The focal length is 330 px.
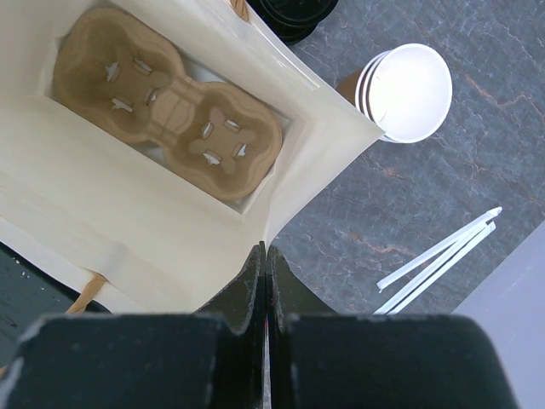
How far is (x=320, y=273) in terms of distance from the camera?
0.461 metres

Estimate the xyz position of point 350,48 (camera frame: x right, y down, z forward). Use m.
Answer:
(0.097, -0.191, 0.403)

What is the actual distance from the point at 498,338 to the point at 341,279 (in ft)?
0.893

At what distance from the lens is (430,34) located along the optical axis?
425 millimetres

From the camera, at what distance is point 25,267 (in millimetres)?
364

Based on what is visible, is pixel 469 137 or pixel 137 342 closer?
pixel 137 342

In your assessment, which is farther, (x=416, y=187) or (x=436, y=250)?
(x=436, y=250)

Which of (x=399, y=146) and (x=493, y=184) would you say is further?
(x=493, y=184)

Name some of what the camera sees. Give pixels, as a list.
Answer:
- paper bag [102,221]

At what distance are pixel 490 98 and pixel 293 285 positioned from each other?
51.0 centimetres

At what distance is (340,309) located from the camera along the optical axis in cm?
48.3

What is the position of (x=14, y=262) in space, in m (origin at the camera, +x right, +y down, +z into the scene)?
(-0.281, 0.063, 0.360)

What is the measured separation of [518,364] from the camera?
46.7 cm

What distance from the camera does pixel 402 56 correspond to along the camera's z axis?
297 mm

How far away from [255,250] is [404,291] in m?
0.441

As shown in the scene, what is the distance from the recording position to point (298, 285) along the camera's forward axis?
9.8 centimetres

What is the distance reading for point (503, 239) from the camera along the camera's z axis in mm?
533

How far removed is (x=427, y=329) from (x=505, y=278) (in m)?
0.654
